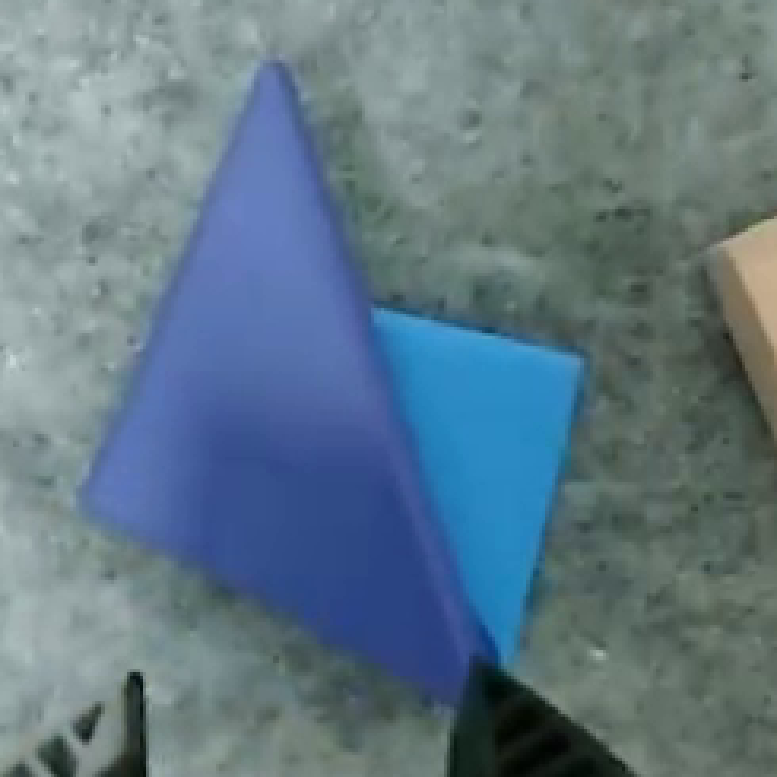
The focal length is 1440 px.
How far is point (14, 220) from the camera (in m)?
0.152
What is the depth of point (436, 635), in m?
0.141
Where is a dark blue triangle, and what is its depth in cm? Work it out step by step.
Location: (258, 458)
Opposite edges: (89, 475), (389, 373)
Size in pixels = √((389 − 89)² + (475 − 373)²) = 317 px
Physical size ≈ 3.2 cm
Depth = focal length × physical size / size in pixels = 1440 × 3.2 / 317 = 14.5 cm
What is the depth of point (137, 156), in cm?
15.3
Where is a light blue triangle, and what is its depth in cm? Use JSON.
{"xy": [489, 404], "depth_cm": 14.4}
